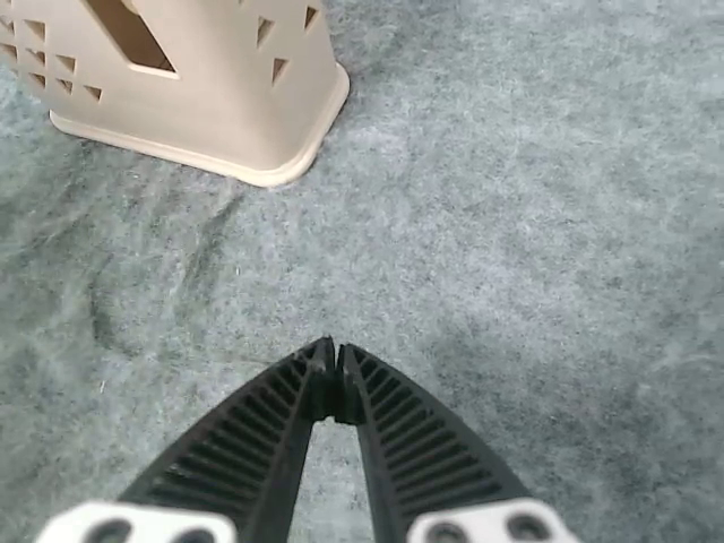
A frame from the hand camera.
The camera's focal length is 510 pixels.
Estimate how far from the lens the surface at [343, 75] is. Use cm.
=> 23 cm
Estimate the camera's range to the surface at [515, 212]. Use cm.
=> 19 cm
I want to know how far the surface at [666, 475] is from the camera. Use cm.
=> 15 cm
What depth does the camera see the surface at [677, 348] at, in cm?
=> 16 cm
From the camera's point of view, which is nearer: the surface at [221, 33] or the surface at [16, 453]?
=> The surface at [221, 33]
